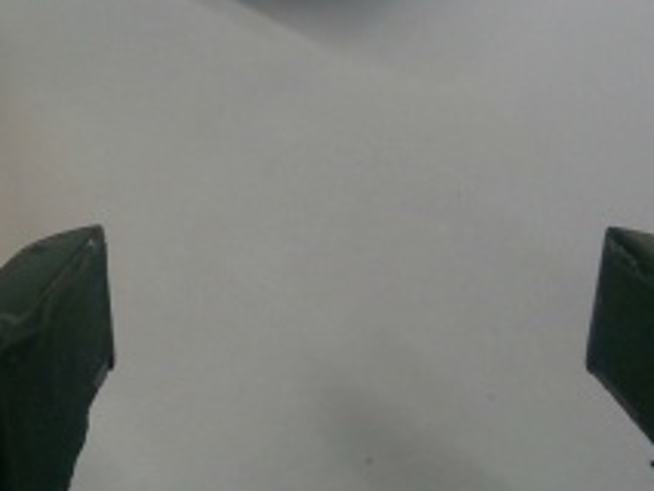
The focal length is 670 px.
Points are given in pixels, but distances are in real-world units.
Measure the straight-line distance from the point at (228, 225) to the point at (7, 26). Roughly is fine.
Approximately 113 millimetres
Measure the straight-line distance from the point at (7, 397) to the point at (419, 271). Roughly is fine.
Approximately 123 millimetres
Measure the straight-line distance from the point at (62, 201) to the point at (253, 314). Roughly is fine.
Approximately 65 millimetres
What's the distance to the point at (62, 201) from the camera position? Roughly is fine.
Approximately 183 millimetres
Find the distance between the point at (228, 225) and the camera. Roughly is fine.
Approximately 180 millimetres
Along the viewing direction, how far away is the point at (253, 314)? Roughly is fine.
Approximately 167 millimetres
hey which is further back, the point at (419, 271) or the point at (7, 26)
The point at (7, 26)
